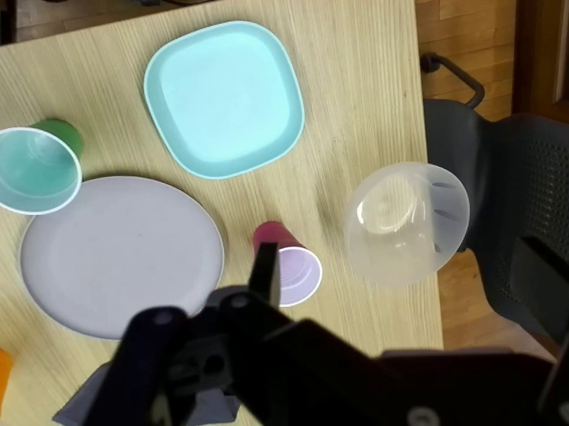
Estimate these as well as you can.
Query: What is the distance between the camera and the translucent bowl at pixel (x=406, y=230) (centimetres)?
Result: 73.2 centimetres
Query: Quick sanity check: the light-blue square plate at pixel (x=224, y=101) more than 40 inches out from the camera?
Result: no
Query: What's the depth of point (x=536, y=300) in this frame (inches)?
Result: 5.4 inches
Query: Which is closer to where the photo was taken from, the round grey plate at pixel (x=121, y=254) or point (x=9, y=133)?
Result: point (x=9, y=133)
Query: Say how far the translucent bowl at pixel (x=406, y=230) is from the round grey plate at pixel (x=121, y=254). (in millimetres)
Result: 451 millimetres
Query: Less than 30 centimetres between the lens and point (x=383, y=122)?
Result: no
